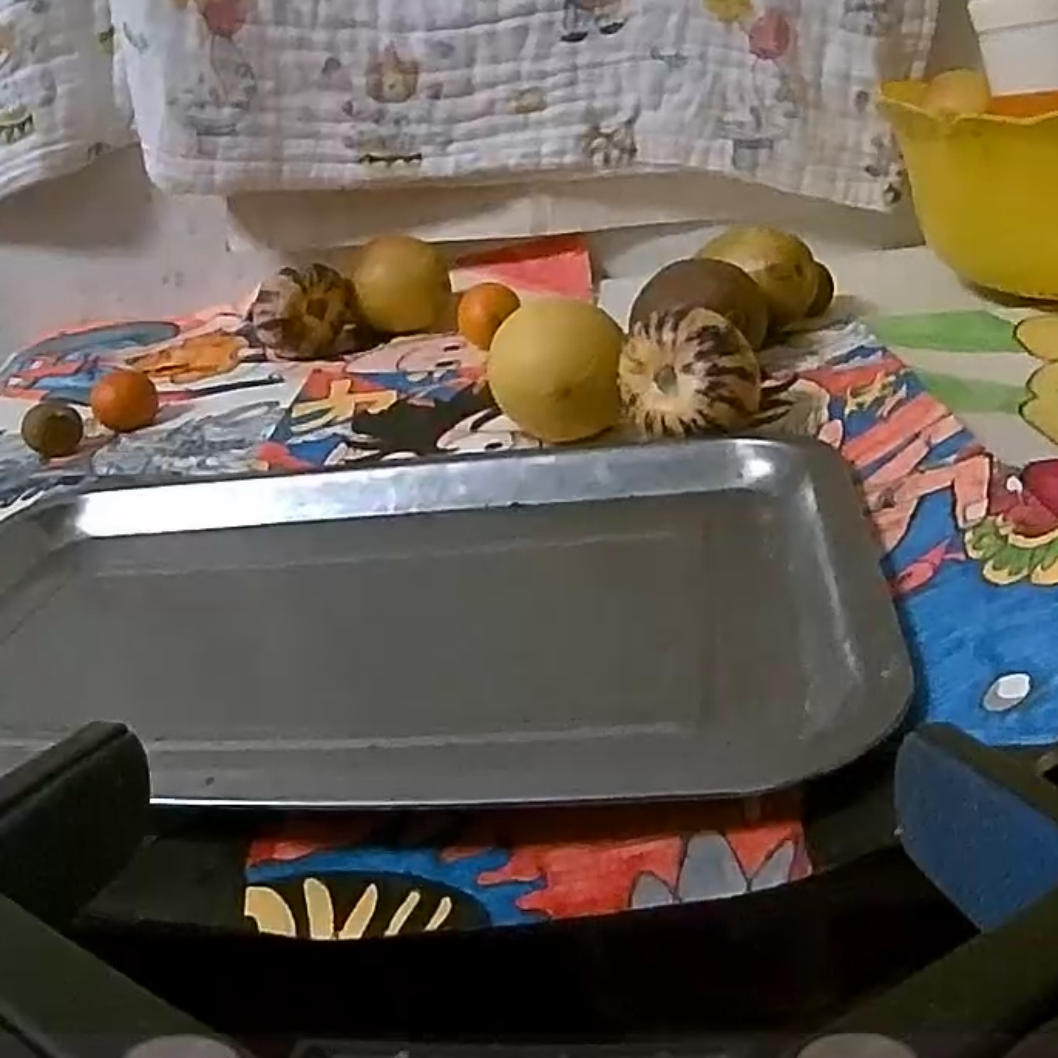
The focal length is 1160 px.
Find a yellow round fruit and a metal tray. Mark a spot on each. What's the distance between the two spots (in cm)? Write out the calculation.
Yellow round fruit: pixel (555, 356), depth ~ 42.5 cm
Metal tray: pixel (649, 620), depth ~ 30.6 cm
Difference across the image ~ 8.3 cm
Depth difference = 42.5 - 30.6 = 11.9 cm
Straight-line distance = sqrt(difference across the image**2 + depth difference**2) = sqrt(8.3**2 + 11.9**2) = 14.5 cm
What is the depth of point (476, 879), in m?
0.216
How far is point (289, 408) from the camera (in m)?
0.522
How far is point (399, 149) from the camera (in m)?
0.639
